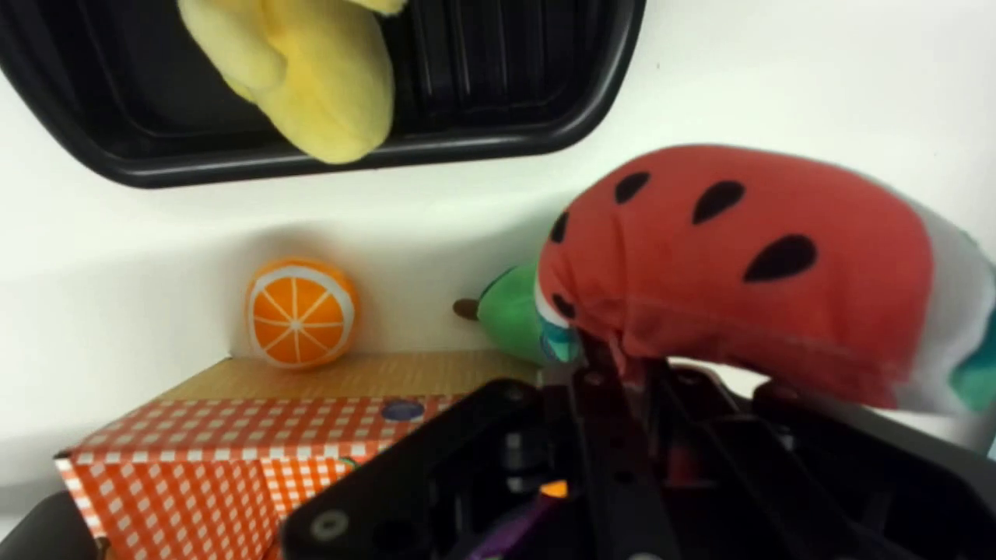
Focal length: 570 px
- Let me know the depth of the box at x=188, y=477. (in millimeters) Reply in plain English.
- Along the camera's viewing axis, the box at x=188, y=477 is 295 millimeters out.
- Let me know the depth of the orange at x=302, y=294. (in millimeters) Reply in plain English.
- Along the camera's viewing axis, the orange at x=302, y=294 is 267 millimeters out.
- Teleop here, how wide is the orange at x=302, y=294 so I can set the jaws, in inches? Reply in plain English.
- The estimated width of the orange at x=302, y=294 is 2.0 inches.
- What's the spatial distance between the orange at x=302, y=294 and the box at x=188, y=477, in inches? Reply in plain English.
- The distance separating the orange at x=302, y=294 and the box at x=188, y=477 is roughly 4.7 inches.
